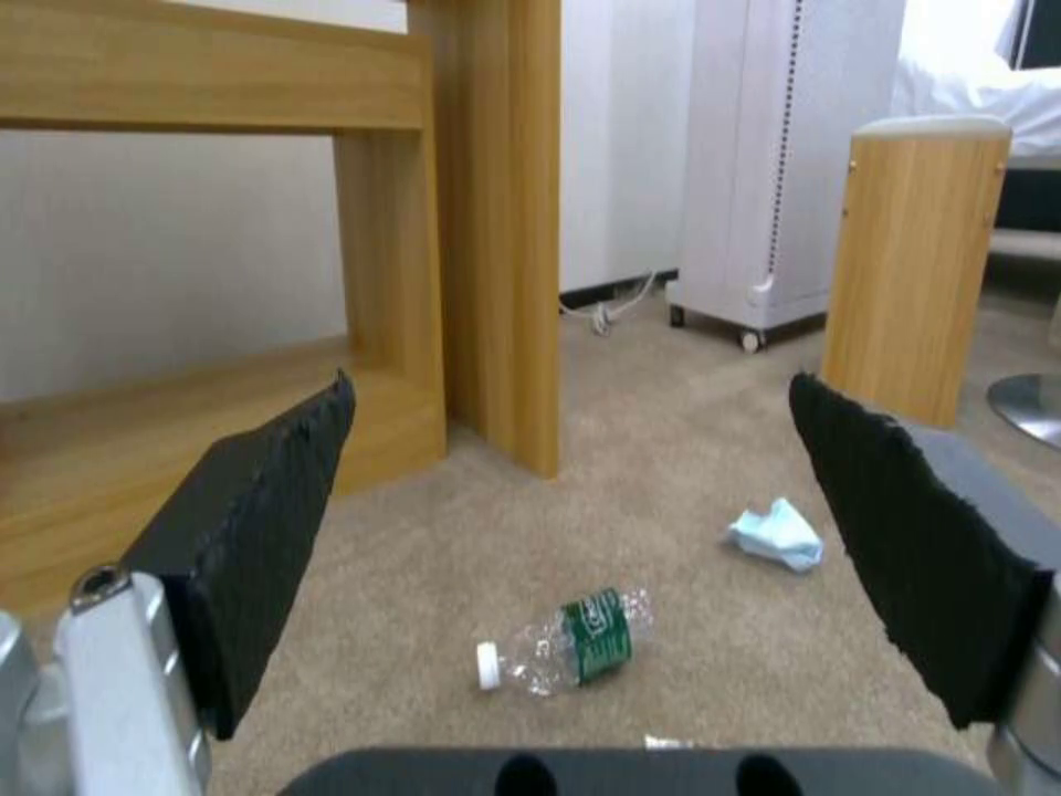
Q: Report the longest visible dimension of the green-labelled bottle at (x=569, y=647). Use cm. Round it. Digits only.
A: 15
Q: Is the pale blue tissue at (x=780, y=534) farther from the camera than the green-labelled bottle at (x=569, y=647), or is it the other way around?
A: pale blue tissue
